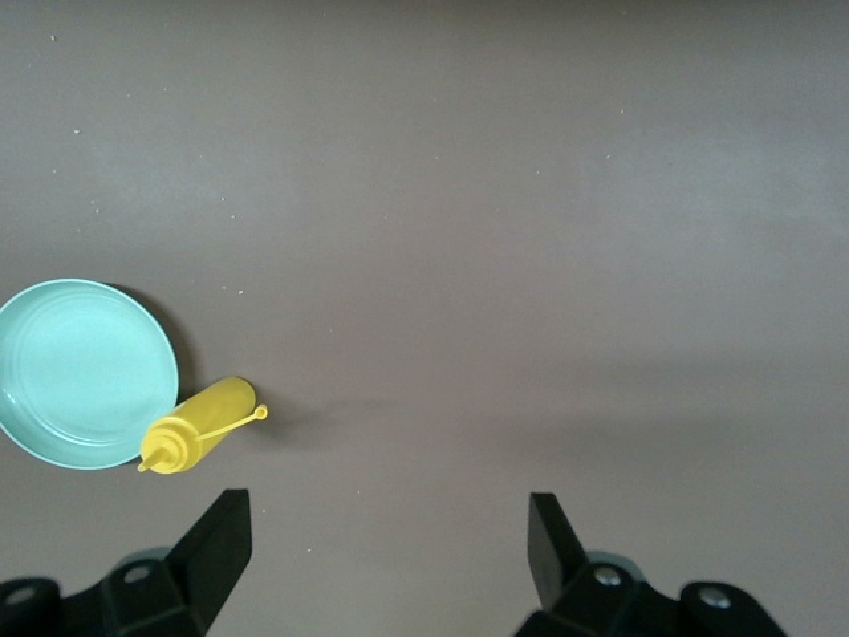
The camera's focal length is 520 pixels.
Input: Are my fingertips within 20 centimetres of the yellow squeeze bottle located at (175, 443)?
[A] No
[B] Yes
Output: A
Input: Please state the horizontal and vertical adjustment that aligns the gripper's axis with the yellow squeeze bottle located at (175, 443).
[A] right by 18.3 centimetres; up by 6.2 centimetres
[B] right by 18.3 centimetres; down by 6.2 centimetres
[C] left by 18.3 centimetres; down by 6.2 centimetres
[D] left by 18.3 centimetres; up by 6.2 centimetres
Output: C
